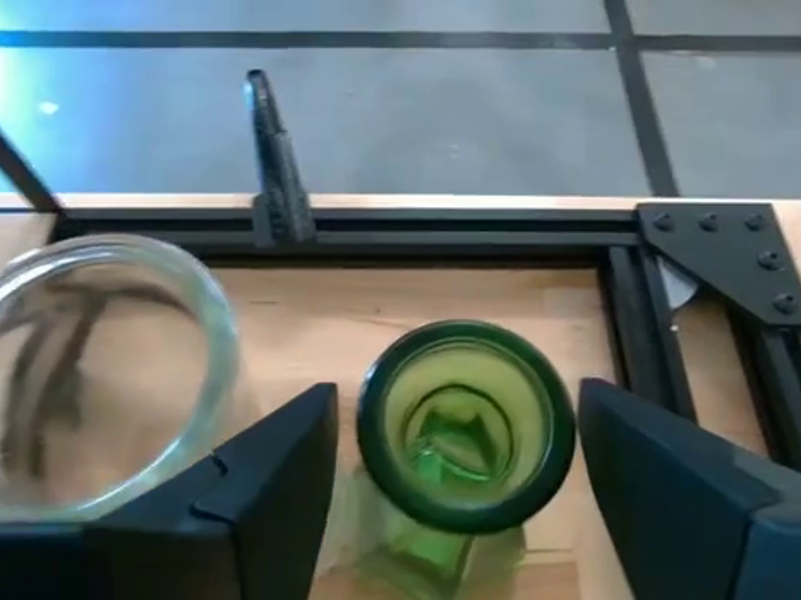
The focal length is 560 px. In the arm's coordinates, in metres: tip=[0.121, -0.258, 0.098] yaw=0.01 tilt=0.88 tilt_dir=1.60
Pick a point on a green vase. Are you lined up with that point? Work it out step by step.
Green vase: at (462, 427)
Spot straight below the gripper: (463, 403)
Error right in the picture ≈ 0.000 m
Error up in the picture ≈ -0.003 m
Picture right, in the arm's axes = (cos(yaw), sin(yaw)) = (cos(0.01), sin(0.01)) = (1.000, 0.010)
Picture up, in the arm's axes = (-sin(yaw), cos(yaw)) = (-0.010, 1.000)
Move = error right · picture right + error up · picture up = 0.000 · (1.000, 0.010) + (-0.003) · (-0.010, 1.000) = (0.000, -0.003) m
Target = tip + move = (0.121, -0.258) + (0.000, -0.003) = (0.121, -0.261) m
Length of the move = √(0.000² + (-0.003)²) = 0.003 m
Lined up (within 0.02 m)? 0.003 < 0.02, so yes
